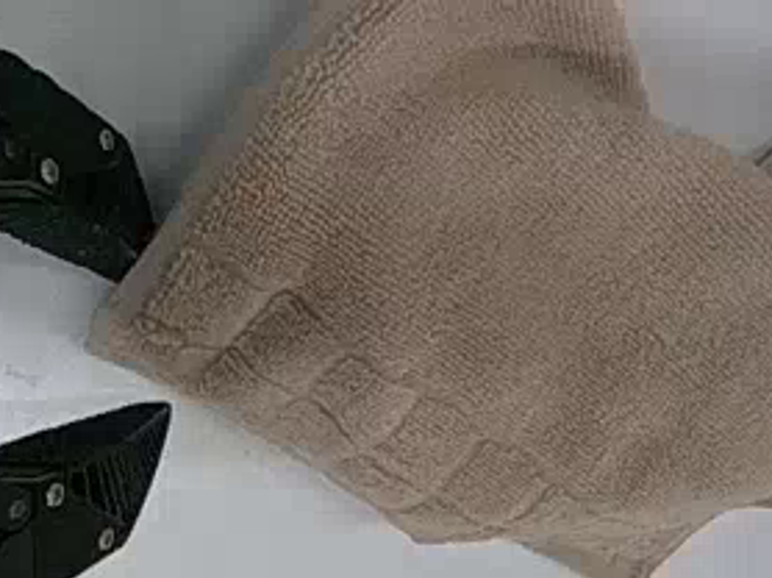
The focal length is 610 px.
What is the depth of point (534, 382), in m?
0.207
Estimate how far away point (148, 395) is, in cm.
21.5
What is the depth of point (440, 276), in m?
0.186
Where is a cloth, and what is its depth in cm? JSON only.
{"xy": [198, 320], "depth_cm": 18.0}
